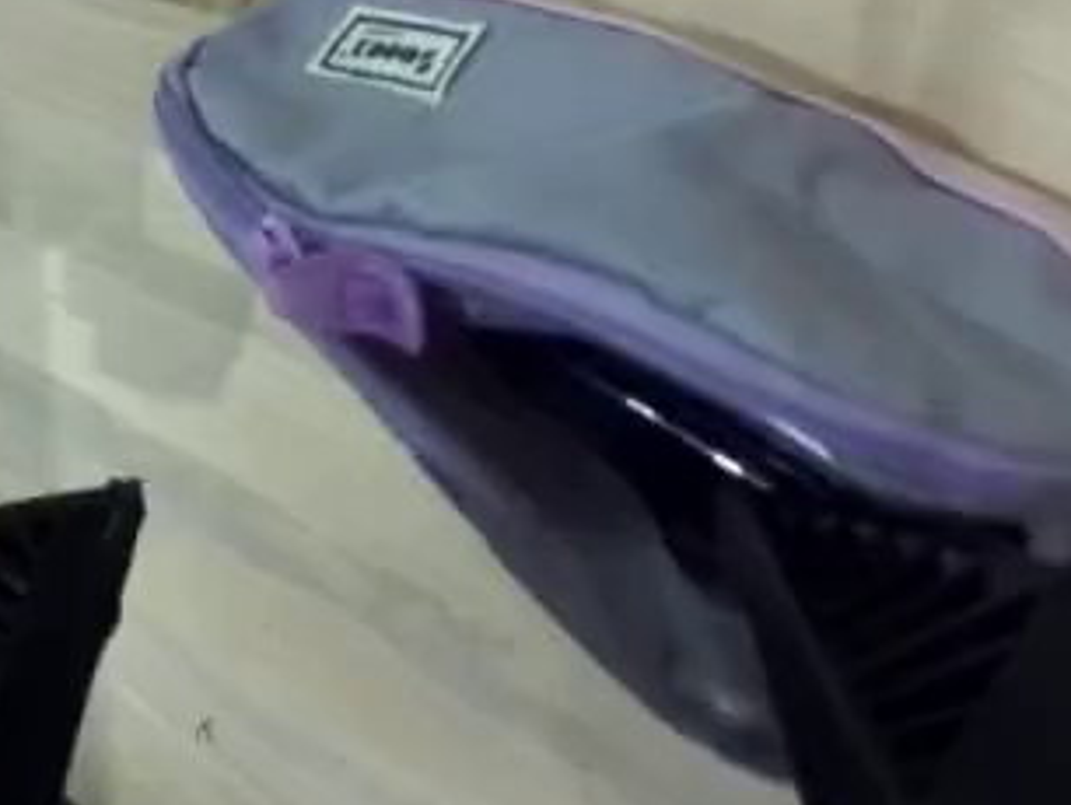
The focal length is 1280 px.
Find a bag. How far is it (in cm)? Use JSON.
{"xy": [586, 236], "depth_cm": 21.1}
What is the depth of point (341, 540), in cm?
37.5
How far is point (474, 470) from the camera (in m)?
0.224
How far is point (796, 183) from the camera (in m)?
0.229
